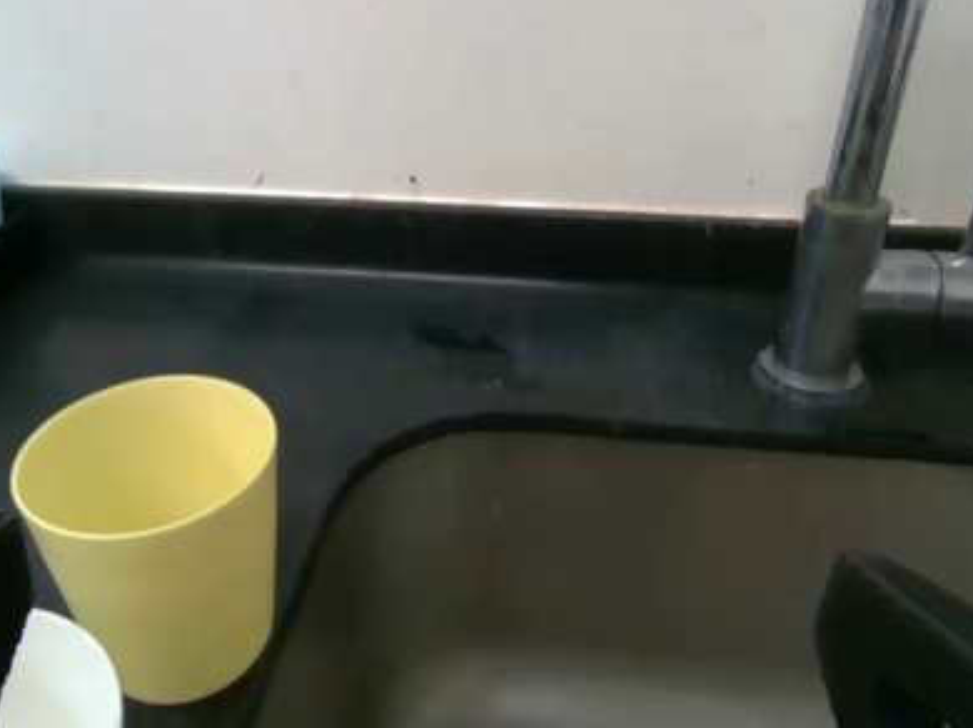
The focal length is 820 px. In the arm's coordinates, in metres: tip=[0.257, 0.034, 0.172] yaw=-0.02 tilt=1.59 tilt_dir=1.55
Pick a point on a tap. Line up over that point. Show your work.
Tap: at (876, 105)
Where the gripper would land: below the image
Error right in the image: about 0.196 m
Error up in the image: about 0.294 m
Image right, in the arm's axes = (cos(yaw), sin(yaw)) = (cos(-0.02), sin(-0.02)) = (1.000, -0.020)
Image up, in the arm's axes = (-sin(yaw), cos(yaw)) = (0.020, 1.000)
Move = error right * image right + error up * image up = 0.196 * (1.000, -0.020) + 0.294 * (0.020, 1.000) = (0.202, 0.290) m
Target = tip + move = (0.257, 0.034) + (0.202, 0.290) = (0.459, 0.324) m
Length of the move = sqrt(0.202^2 + 0.290^2) = 0.353 m
Lined up before the move (within 0.02 m)? 0.353 >= 0.02, so no
